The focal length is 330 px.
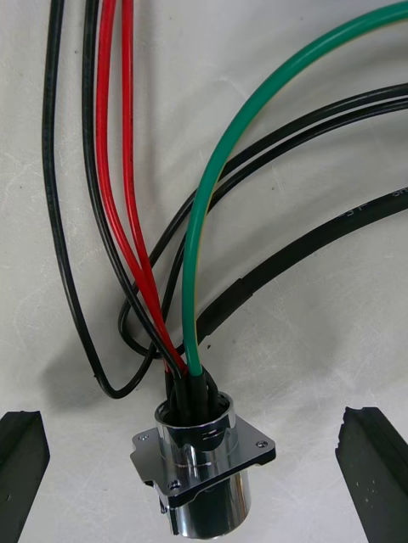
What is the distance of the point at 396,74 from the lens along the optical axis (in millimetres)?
71

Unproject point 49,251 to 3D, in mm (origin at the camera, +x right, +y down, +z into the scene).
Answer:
(-37, -5, 81)

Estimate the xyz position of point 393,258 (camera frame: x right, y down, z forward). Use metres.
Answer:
(0.051, -0.003, 0.089)

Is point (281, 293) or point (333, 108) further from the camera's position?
point (281, 293)

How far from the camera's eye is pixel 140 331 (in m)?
0.094

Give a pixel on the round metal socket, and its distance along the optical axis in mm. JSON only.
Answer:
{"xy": [200, 461], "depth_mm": 83}

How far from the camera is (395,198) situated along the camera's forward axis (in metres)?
0.077

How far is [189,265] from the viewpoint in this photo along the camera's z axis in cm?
7.4

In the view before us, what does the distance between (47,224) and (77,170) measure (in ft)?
0.051

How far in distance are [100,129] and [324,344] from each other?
0.273ft

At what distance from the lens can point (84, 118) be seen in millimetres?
68

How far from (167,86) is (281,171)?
0.031m

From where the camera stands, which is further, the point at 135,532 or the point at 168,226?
the point at 135,532

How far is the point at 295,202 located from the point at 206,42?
39 mm

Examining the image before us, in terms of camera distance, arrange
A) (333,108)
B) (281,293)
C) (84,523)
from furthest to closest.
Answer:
(84,523) → (281,293) → (333,108)

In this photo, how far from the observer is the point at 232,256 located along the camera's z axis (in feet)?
0.280

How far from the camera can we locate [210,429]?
3.27 inches

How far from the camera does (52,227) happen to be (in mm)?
77
